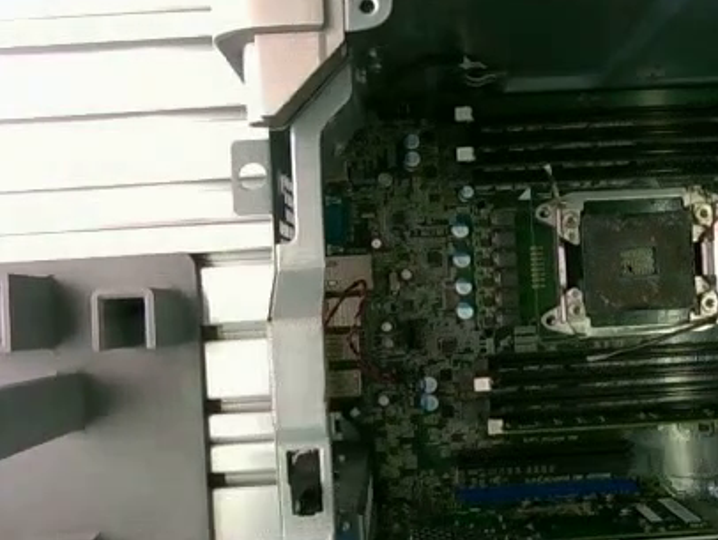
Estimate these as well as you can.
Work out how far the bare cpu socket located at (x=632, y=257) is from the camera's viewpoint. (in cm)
35.5 cm
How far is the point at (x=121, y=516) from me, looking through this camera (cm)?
37.8 cm
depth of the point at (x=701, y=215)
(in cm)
35.2 cm
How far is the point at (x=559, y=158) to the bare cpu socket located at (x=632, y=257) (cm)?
6.4 cm
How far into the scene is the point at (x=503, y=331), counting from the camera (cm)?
35.9 cm
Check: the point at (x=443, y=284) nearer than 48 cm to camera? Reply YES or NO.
YES
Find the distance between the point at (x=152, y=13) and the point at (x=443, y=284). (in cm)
22.0 cm
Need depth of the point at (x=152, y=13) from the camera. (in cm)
39.8 cm
